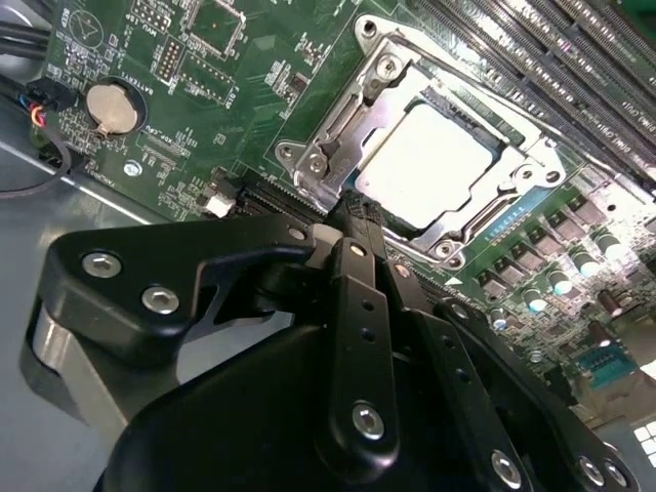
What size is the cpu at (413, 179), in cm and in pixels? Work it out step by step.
Actual size ≈ 4.4 cm
Edge pixels: (390, 212), (455, 123)
Size in the image = √((455 - 390)² + (212 - 123)²) = 110 px
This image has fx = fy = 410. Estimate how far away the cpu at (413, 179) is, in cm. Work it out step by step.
Distance from the camera = focal length × actual size / size in the image = 410 × 4.4 / 110 = 16.4 cm
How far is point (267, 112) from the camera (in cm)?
15.9
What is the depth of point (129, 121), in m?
0.160
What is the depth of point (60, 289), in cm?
6.5
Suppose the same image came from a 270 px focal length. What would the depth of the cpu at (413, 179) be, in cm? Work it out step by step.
Distance from the camera = focal length × actual size / size in the image = 270 × 4.4 / 110 = 10.8 cm
